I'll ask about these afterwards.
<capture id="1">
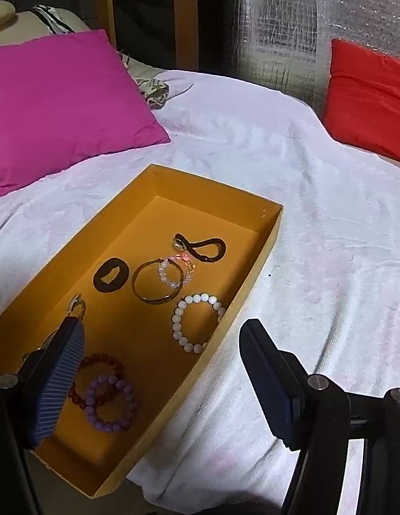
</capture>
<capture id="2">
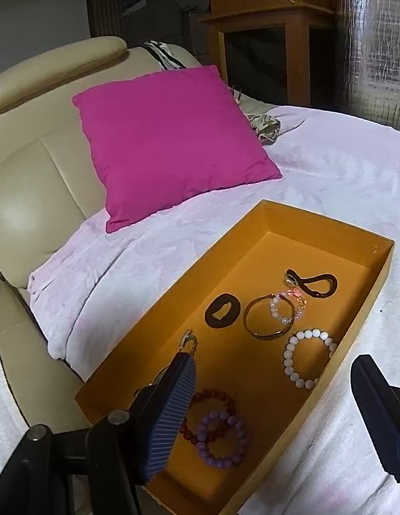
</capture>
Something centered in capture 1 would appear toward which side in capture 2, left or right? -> right
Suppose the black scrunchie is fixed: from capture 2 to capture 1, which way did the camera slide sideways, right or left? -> right
